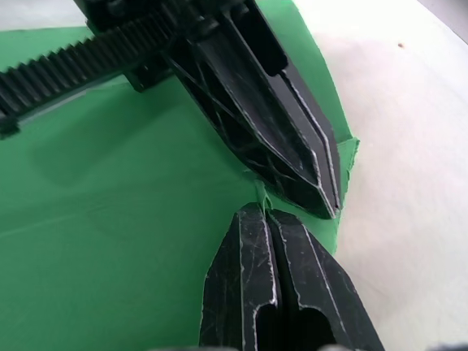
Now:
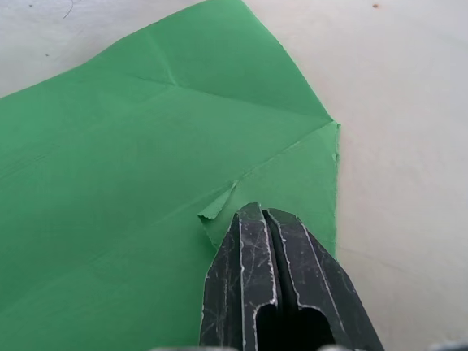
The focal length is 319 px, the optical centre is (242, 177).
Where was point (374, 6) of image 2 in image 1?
[400, 45]
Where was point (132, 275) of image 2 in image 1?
[133, 237]
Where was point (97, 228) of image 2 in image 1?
[102, 181]
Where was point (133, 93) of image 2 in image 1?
hidden
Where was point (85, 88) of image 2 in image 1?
hidden
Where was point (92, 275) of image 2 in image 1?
[90, 228]
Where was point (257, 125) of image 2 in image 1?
hidden
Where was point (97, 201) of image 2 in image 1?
[106, 153]
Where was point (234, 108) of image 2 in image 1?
hidden
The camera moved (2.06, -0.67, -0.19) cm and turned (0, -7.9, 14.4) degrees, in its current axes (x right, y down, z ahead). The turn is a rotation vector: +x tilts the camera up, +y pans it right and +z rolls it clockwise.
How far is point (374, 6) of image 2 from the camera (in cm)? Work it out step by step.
Same point in image 1: (400, 45)
Lens distortion: small
Corrected for the turn = (400, 45) rotated by (0, 7.9, -14.4) degrees = (416, -8)
Shift in x = 416 − 374 = 42 px
Pixels from centre = 416 − 242 = 174 px
Depth = (focal length × move right − pixels from centre × move ahead) ÷ shift = (319 × 2.06 − 174 × (-0.19)) ÷ 42 = (657.14 − (-33.06)) ÷ 42 = 690.2 ÷ 42 = 16.4 cm
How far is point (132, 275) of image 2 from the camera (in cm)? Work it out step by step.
Same point in image 1: (133, 237)
Lens distortion: small
Corrected for the turn = (133, 237) rotated by (0, 7.9, -14.4) degrees = (197, 254)
Shift in x = 197 − 132 = 65 px
Pixels from centre = 197 − 242 = -45 px
Depth = (focal length × move right − pixels from centre × move ahead) ÷ shift = (319 × 2.06 − (-45) × (-0.19)) ÷ 65 = (657.14 − 8.55) ÷ 65 = 648.59 ÷ 65 = 10.0 cm
